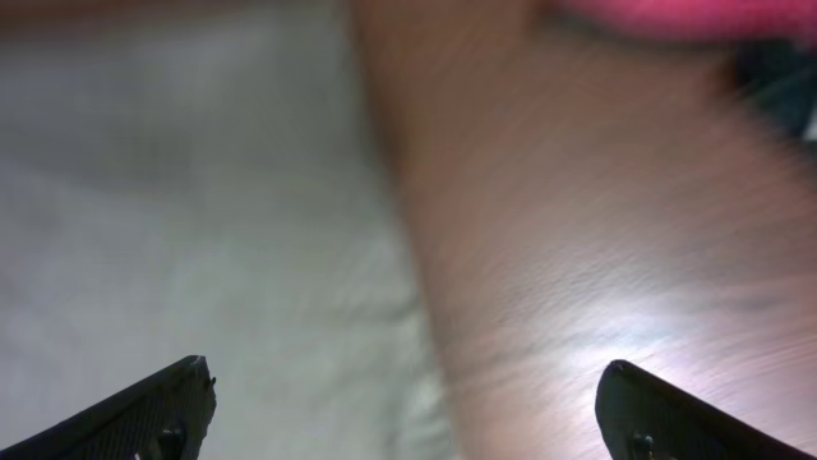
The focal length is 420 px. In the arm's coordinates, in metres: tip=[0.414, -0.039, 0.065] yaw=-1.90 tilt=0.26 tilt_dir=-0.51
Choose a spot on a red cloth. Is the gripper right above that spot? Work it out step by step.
Red cloth: pixel (665, 19)
Where the gripper would land: (396, 281)
Gap right in the picture ≈ 0.095 m
Gap up in the picture ≈ 0.099 m
Picture right, in the arm's axes = (cos(yaw), sin(yaw)) = (cos(-1.90), sin(-1.90)) = (-0.323, -0.946)
Picture up, in the arm's axes = (-sin(yaw), cos(yaw)) = (0.946, -0.323)
Move = gap right × picture right + gap up × picture up = 0.095 × (-0.323, -0.946) + 0.099 × (0.946, -0.323) = (0.063, -0.122) m
Goal = tip + move = (0.414, -0.039) + (0.063, -0.122) = (0.477, -0.161) m
Distance to move = √(0.063² + (-0.122)²) = 0.137 m
Lined up (within 0.02 m)? 0.137 ≥ 0.02, so no
